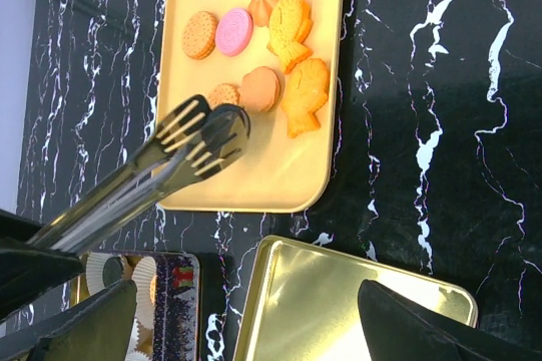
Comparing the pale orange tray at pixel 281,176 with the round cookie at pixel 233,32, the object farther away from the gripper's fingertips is the round cookie.
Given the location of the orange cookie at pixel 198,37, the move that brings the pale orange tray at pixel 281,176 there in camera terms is 8.0 centimetres to the left, 15.4 centimetres up and 6.1 centimetres forward.
